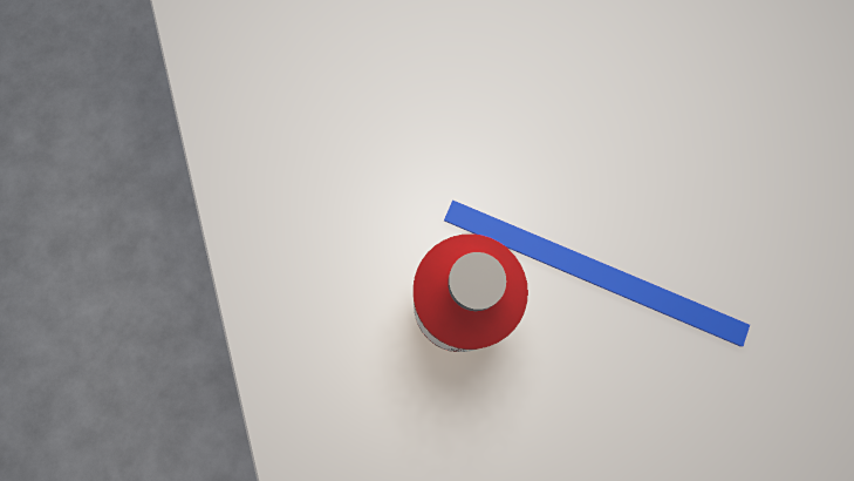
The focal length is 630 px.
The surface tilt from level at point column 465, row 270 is 0 degrees.
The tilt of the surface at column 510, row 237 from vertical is 90 degrees.
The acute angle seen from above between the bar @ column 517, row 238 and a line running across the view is 23 degrees.
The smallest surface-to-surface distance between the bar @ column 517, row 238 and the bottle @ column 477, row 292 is 2.2 centimeters.
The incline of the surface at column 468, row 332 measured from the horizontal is 55 degrees.
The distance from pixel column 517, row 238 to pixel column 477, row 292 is 16.4 centimeters.
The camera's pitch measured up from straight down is 11 degrees.
